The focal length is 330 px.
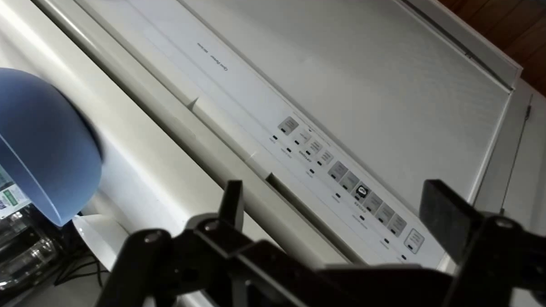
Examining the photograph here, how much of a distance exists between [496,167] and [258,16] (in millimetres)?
453

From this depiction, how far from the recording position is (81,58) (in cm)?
31.9

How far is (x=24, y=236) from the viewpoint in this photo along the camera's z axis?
0.572m

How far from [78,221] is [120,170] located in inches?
8.08

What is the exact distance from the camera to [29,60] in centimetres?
33.5

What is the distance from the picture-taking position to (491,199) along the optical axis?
1.612 feet

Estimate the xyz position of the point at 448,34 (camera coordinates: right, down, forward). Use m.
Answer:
(0.395, -0.268, 0.751)

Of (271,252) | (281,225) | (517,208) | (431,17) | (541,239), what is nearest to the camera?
(271,252)

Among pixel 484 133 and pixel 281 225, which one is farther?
pixel 484 133

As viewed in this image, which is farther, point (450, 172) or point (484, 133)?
point (484, 133)

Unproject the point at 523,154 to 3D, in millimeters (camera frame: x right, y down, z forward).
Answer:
(456, 1, 610)

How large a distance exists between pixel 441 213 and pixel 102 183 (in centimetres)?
38.5

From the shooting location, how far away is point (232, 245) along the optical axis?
0.336ft

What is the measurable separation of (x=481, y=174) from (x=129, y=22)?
54.1cm

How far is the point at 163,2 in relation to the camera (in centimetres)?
44.4

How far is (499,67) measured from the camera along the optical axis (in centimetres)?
75.7

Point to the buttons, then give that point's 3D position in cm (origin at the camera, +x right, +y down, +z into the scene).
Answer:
(349, 181), at (9.0, 3.3, 39.2)

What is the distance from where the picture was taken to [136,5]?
0.428 metres
